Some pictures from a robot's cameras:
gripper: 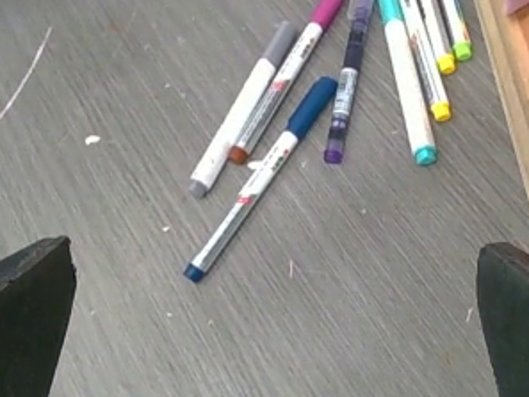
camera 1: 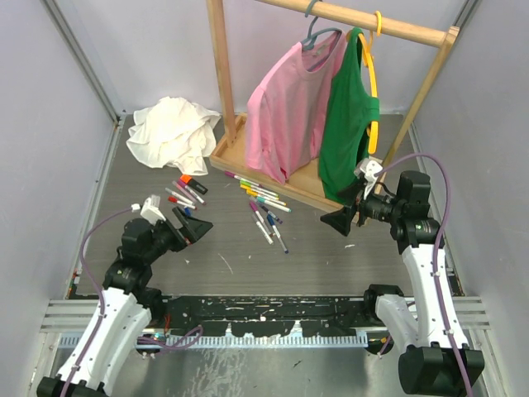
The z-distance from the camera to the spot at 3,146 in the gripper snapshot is four hundred forty-five millimetres.
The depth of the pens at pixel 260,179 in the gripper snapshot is three hundred ninety-four millimetres.
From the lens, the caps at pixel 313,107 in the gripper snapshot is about four hundred three millimetres away.
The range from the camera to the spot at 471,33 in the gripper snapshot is four hundred twelve millimetres.
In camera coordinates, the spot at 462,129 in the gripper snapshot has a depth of three hundred ninety-one millimetres.
